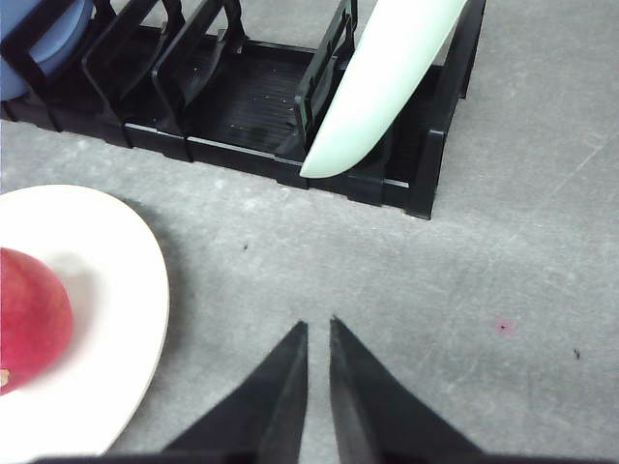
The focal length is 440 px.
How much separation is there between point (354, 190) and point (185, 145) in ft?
0.410

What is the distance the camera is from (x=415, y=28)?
0.150m

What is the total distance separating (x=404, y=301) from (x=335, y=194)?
0.086 metres

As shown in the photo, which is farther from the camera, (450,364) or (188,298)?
(188,298)

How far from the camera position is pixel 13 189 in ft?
1.086

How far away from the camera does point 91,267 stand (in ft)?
0.949

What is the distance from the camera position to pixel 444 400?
223mm

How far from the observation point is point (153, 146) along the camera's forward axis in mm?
324

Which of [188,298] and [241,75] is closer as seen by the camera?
[188,298]

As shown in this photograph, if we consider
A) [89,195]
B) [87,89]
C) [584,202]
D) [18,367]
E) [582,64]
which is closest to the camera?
[18,367]

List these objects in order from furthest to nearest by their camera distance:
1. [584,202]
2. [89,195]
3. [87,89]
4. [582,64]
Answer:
[87,89] → [582,64] → [89,195] → [584,202]

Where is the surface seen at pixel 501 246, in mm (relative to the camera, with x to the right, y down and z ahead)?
(109, 9, 260)

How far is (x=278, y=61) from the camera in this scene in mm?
350

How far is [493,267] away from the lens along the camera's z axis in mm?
254

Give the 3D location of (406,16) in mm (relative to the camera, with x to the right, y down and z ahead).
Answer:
(30, -72, 147)

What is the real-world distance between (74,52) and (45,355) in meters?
0.249

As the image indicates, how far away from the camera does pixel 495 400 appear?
0.723ft

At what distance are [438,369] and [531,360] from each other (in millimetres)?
48

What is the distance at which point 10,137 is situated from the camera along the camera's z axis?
1.173 feet

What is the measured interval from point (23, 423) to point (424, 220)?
0.853ft

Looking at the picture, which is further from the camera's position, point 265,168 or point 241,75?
point 241,75

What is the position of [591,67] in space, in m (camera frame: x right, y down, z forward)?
(0.198, -0.119, 0.318)
